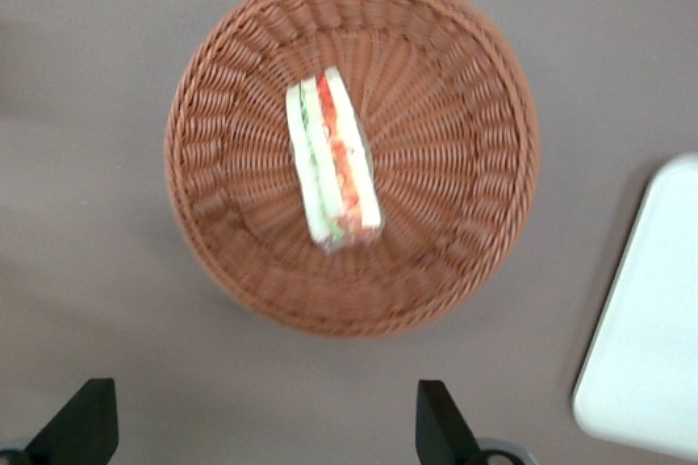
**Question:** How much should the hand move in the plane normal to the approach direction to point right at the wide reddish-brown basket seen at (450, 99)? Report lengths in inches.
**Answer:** Right 5.2 inches; up 4.4 inches

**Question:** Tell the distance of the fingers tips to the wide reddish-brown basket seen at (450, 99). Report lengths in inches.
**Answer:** About 13.1 inches

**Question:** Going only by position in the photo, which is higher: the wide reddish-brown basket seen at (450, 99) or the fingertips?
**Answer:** The wide reddish-brown basket seen at (450, 99)

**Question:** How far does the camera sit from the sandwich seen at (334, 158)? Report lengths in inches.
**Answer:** About 14.2 inches

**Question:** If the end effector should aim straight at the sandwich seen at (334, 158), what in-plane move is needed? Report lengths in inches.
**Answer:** Right 1.2 inches; up 2.5 inches

